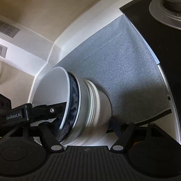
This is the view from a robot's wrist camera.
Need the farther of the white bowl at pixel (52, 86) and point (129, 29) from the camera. point (129, 29)
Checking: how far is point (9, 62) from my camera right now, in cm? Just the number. 39.4
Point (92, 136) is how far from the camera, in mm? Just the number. 127
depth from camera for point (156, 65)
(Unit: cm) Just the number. 13.5
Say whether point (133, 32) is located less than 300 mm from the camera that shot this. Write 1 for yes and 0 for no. 1
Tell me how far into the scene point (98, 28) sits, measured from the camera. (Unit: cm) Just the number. 31.6
